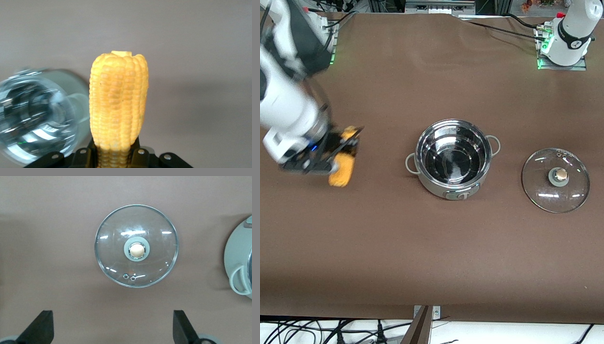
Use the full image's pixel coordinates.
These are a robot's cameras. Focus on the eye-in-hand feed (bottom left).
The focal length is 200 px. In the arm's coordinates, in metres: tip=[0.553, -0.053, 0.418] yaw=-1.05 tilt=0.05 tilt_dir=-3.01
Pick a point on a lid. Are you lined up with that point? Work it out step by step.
Lid: at (115, 242)
Spot straight below the gripper: (125, 240)
Offset right in the image ≈ -0.030 m
Offset up in the image ≈ -0.004 m
Image right, in the arm's axes = (cos(yaw), sin(yaw)) = (cos(-1.05), sin(-1.05)) = (0.498, -0.867)
Image up, in the arm's axes = (-sin(yaw), cos(yaw)) = (0.867, 0.498)
Move = offset right × image right + offset up × image up = -0.030 × (0.498, -0.867) + (-0.004) × (0.867, 0.498) = (-0.018, 0.024) m
New position = tip + move = (0.553, -0.053) + (-0.018, 0.024) = (0.535, -0.029) m
Length of the move = √((-0.018)² + 0.024²) = 0.030 m
Lined up (within 0.02 m)? 0.030 ≥ 0.02, so no
